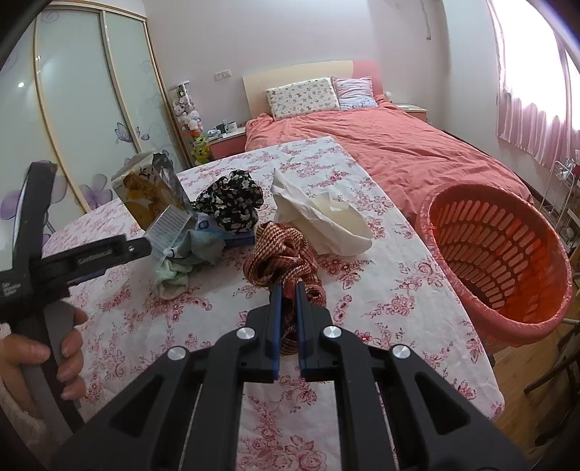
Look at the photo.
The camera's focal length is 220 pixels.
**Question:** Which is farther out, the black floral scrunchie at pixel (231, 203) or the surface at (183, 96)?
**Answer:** surface at (183, 96)

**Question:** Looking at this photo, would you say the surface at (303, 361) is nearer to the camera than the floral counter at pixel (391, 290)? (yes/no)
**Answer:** Yes.

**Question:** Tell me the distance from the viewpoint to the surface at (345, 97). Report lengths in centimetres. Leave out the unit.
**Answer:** 189.2

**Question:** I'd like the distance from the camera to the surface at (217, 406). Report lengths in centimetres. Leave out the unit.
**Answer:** 4.1

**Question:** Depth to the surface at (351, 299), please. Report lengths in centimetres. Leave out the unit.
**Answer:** 17.4

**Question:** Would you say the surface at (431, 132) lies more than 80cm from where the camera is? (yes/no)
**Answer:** Yes.

